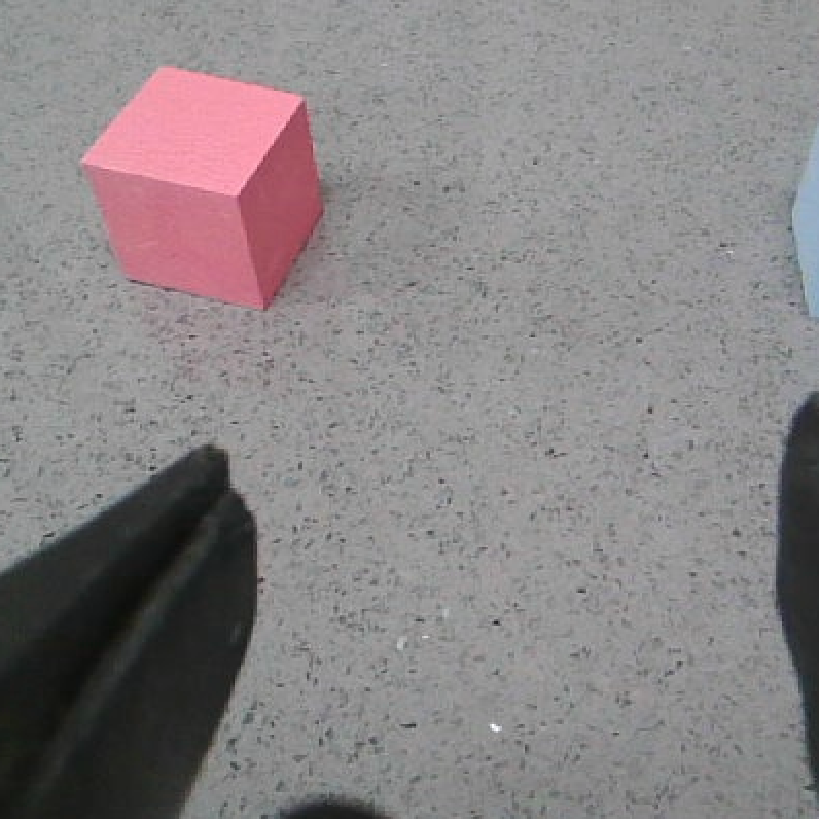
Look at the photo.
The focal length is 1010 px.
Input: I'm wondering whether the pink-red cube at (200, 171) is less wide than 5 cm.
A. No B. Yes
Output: A.
